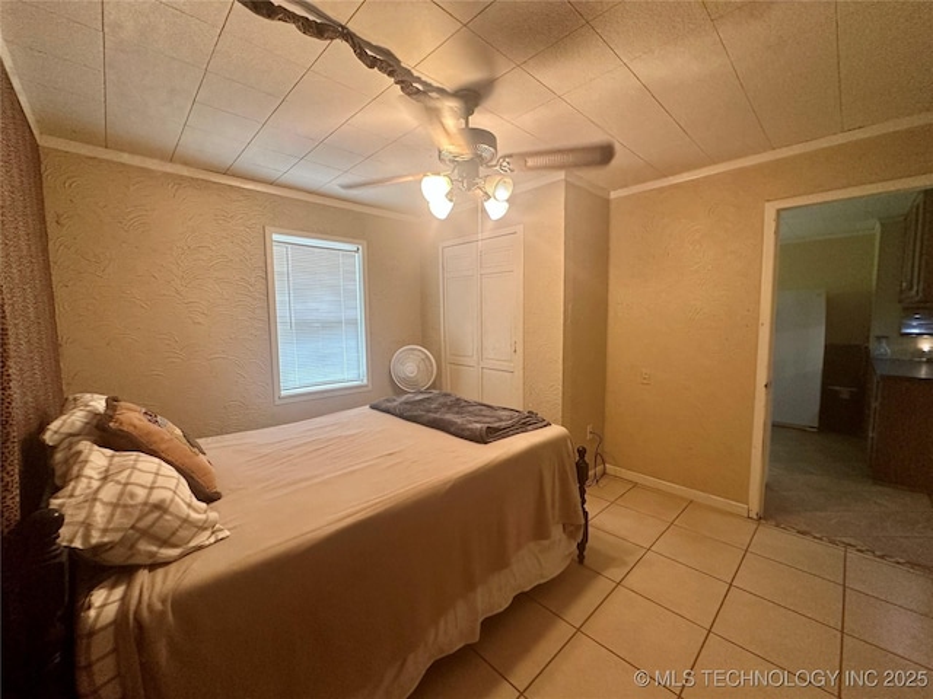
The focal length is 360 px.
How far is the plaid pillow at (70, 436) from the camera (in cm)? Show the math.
Edge pixels: (107, 397), (53, 480)
Actual size ≈ 33.9 cm
Apparent size = sqrt((107 - 53)^2 + (480 - 397)^2) = 99 px
Depth = focal length * actual size / apparent size = 360 * 33.9 / 99 = 123.3 cm
